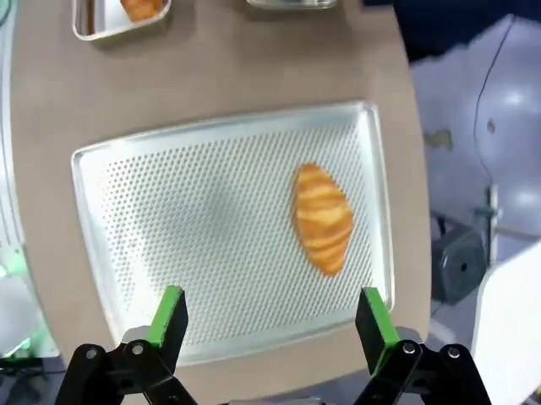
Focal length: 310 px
- Select the object that is smaller in real life: the golden croissant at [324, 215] or the tray at [184, 206].
A. the golden croissant
B. the tray
- A. the golden croissant
- When the tray at [184, 206] is moved to the golden croissant, does it go right or left in the photo?
A. left
B. right
- B. right
